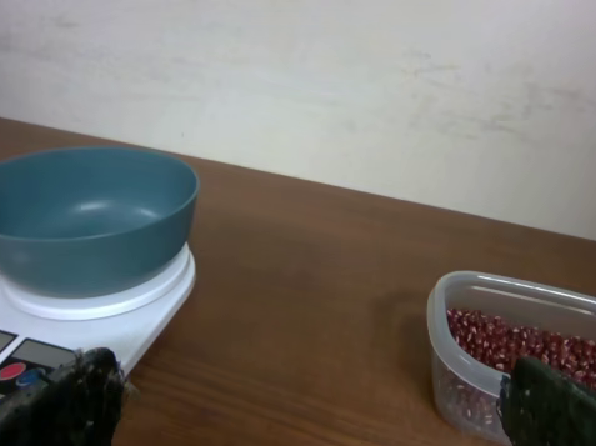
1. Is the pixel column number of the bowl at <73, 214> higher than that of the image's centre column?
no
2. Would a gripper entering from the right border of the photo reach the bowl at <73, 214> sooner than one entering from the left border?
no
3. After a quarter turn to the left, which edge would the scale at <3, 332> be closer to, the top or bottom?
bottom
